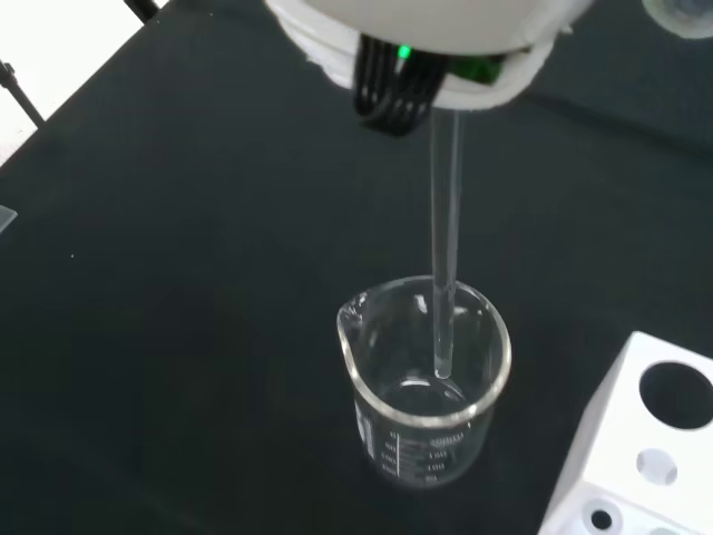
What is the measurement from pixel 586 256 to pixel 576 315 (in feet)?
0.142

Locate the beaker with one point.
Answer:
(423,382)

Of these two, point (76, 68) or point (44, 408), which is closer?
point (44, 408)

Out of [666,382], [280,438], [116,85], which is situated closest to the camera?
[666,382]

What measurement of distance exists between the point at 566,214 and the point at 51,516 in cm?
34.1

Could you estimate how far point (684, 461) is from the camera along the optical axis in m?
0.259

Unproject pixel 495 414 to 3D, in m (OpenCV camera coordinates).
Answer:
(0.072, 0.078, 0.366)

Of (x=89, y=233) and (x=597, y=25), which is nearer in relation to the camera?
(x=89, y=233)

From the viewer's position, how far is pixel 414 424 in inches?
10.36

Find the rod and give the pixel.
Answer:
[445,251]

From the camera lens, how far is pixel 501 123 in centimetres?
48.3

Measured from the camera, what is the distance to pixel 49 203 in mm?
463

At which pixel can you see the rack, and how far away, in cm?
(641, 457), 26.2 cm

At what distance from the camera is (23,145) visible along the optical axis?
0.496 meters

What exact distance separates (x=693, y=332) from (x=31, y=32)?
1.795m

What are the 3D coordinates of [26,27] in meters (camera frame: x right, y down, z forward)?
(-0.845, -0.613, 1.740)

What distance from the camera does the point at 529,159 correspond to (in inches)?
18.24

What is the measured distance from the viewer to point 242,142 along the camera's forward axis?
0.487 metres

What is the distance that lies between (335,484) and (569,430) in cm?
12.5

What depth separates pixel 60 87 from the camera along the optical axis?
5.283 ft
